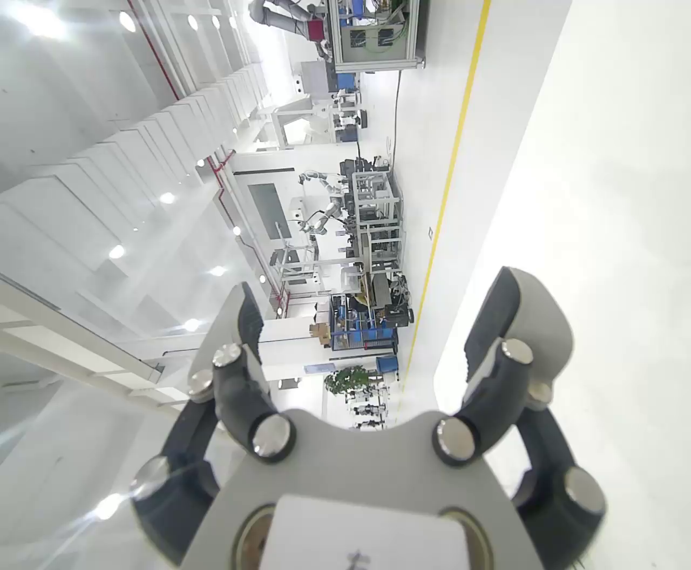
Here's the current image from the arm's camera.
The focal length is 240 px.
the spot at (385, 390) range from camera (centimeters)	622.1
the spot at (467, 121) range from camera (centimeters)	180.4
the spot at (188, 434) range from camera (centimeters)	6.7
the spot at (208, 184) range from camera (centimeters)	554.9
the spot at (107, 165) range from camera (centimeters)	320.6
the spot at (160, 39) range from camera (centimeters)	444.9
